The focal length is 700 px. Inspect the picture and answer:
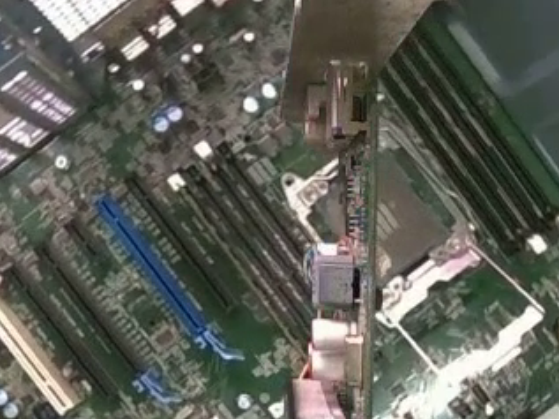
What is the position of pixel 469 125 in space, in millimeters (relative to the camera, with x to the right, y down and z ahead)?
(104, -45, 385)

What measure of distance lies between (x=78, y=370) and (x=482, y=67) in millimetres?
277

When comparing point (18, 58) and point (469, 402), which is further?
point (469, 402)

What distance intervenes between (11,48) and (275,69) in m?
0.153

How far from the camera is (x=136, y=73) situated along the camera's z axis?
0.386 metres

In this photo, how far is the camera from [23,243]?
1.252ft

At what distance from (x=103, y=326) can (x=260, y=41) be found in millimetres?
177

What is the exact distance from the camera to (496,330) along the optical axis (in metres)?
0.382

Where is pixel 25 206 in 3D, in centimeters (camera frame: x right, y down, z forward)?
(-13.9, -0.1, 38.3)

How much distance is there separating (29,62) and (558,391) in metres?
0.319

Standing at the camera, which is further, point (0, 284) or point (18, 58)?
point (0, 284)

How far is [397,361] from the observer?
380 mm

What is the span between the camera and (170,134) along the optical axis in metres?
0.386

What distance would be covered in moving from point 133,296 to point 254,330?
0.069m

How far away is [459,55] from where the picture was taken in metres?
0.391

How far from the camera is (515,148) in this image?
0.388 metres

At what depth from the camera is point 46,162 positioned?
0.386 metres

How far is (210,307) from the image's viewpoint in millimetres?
380

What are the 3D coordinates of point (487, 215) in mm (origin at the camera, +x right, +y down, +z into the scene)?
(115, 4, 383)

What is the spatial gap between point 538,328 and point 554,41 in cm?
16.3

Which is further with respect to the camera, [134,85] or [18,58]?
[134,85]
